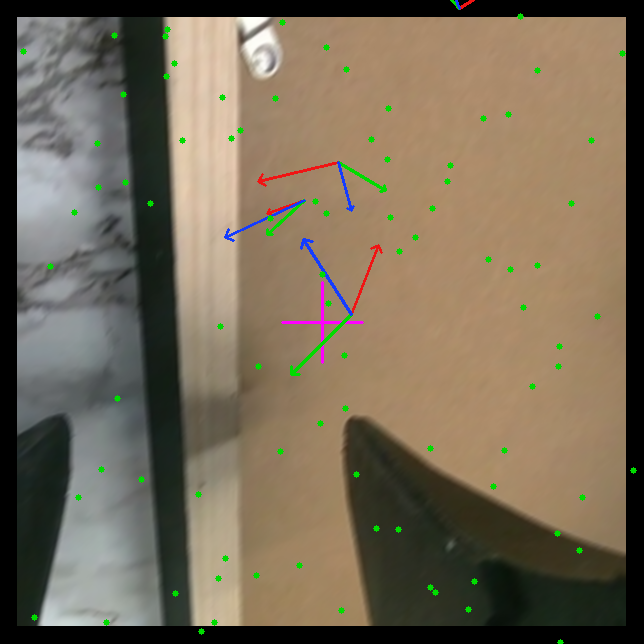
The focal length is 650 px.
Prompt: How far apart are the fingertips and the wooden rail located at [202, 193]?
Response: Something like 2.1 in.

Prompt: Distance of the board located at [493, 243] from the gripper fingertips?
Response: Approximately 4.5 in.

